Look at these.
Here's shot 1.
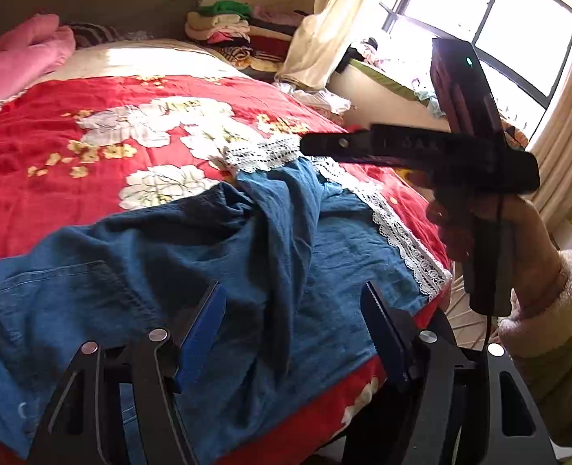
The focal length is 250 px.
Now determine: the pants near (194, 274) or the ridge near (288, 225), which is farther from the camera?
The ridge.
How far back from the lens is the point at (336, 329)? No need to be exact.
Approx. 19 cm.
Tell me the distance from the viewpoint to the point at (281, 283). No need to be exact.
Approx. 18 cm.
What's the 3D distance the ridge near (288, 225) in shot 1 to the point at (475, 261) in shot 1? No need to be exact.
Approx. 16 cm.
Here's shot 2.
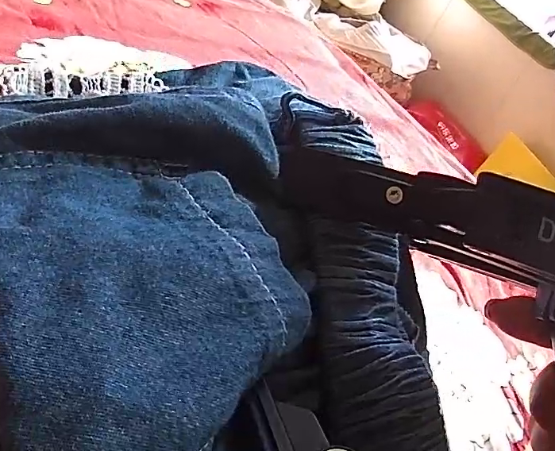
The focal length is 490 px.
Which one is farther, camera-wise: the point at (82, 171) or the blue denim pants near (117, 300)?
The point at (82, 171).
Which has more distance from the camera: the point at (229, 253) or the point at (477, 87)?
The point at (477, 87).
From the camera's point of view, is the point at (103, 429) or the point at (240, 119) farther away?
The point at (240, 119).
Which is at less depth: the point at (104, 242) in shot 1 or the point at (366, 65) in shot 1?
The point at (104, 242) in shot 1.
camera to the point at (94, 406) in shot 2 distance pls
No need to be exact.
Approx. 7 cm.
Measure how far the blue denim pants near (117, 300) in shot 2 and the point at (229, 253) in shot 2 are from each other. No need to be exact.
Approx. 3 cm.
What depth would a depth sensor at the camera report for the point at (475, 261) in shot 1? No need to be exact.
Approx. 14 cm.
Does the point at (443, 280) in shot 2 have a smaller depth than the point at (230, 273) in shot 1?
No.
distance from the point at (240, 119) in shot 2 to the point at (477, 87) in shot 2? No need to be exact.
Approx. 168 cm.
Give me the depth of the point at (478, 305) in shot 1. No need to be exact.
Approx. 15 cm.
